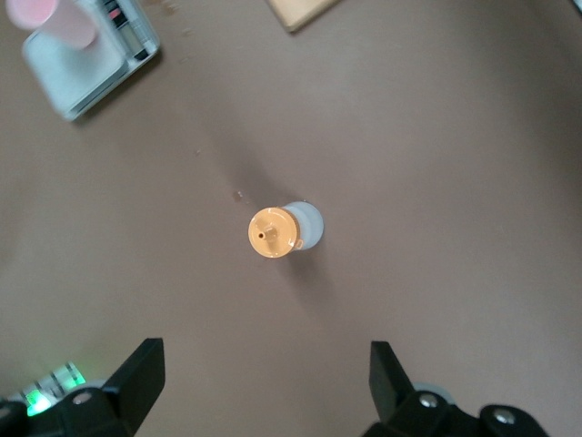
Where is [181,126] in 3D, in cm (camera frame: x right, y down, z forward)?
(-17.9, -15.0, 56.0)

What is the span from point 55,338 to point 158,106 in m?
0.45

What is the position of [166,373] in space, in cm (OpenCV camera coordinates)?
(-21.0, 25.5, 58.0)

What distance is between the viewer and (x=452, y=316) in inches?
19.00

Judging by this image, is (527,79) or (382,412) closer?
(382,412)

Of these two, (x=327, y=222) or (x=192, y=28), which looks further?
(x=192, y=28)

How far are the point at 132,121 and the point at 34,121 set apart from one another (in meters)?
0.20

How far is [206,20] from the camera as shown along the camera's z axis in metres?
0.55

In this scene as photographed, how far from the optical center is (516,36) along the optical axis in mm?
454

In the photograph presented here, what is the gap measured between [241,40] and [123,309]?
0.48 metres

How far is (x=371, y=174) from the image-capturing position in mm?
500

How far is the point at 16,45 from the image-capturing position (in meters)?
0.62

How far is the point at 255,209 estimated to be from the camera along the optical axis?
53.8 cm

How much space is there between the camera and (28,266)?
633mm

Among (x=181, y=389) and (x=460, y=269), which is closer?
(x=460, y=269)

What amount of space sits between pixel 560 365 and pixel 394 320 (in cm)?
21.6

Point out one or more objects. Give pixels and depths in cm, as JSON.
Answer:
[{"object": "sauce bottle", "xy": [284, 229], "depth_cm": 36.0}]

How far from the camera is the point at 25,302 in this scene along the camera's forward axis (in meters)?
0.64
